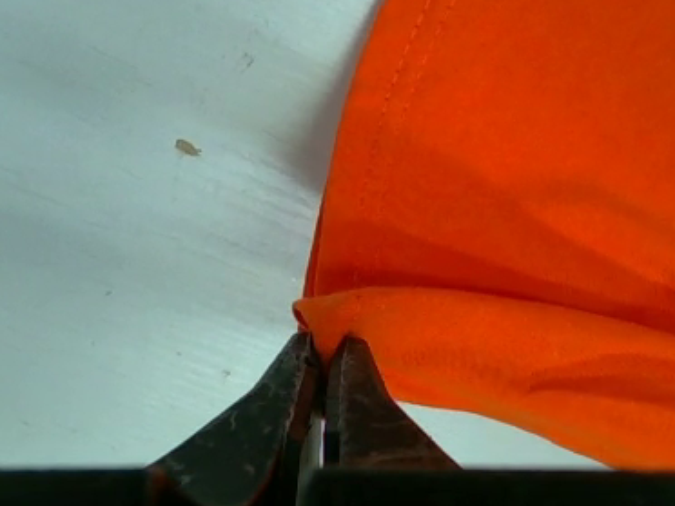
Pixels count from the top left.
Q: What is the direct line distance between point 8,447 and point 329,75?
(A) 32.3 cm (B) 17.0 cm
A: B
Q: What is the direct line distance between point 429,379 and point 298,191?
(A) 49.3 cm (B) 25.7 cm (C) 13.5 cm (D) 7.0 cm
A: D
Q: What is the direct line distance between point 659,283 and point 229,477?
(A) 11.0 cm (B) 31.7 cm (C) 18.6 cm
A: C
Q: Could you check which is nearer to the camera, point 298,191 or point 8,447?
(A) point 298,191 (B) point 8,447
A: A
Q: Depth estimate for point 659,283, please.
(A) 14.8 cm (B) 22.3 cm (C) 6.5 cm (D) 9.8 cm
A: B
